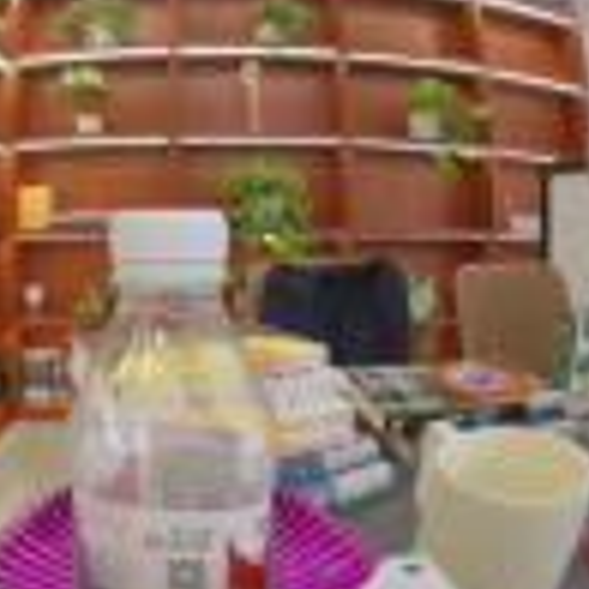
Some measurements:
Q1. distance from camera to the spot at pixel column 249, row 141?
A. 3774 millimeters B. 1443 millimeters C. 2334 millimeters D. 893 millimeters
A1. C

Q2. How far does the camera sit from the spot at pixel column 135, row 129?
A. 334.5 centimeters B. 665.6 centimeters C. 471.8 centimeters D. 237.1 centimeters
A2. D

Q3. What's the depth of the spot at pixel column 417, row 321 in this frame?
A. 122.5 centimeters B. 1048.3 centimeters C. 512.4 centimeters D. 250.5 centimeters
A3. D

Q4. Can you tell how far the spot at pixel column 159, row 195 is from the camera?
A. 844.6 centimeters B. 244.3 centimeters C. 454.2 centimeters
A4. B

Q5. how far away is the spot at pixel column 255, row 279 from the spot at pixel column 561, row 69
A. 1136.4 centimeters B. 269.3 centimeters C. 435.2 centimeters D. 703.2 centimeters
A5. B

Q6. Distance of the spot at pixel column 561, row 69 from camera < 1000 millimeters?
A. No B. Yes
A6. A

